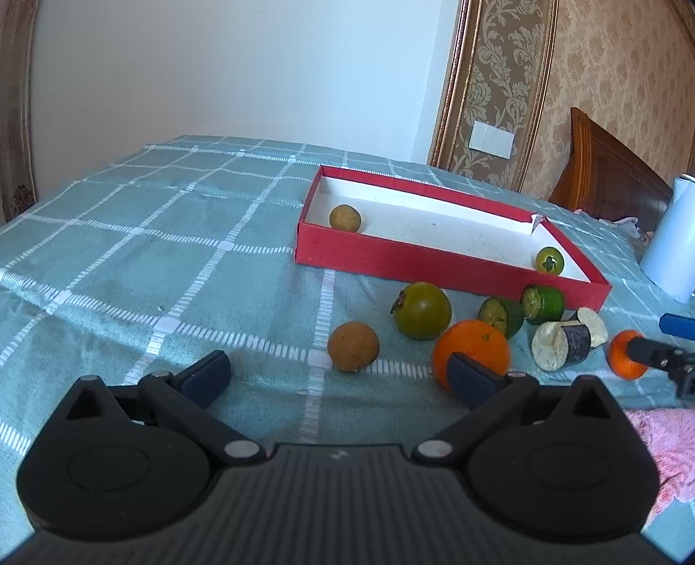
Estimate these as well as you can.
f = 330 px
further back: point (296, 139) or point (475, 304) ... point (296, 139)
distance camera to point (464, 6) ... 63 centimeters
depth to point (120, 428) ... 6 centimeters
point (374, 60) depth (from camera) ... 77 centimeters
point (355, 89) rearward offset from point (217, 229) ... 53 centimeters
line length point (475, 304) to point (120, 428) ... 25 centimeters
